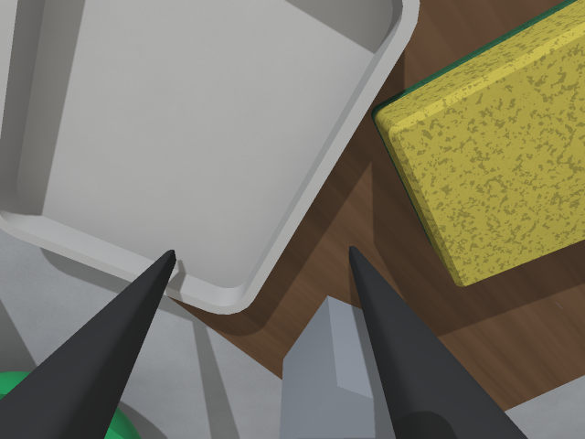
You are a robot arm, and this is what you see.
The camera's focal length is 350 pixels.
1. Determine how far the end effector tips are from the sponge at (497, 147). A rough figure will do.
89 millimeters
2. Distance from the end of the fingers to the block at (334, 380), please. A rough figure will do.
54 millimeters
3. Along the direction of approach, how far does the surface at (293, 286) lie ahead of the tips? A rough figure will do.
6 millimeters
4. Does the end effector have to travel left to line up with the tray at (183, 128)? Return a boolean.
true
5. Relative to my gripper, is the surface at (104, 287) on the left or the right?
left
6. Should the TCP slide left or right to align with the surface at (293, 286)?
right
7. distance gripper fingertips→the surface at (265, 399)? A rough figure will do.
100 millimeters
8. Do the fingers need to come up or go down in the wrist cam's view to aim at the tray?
up
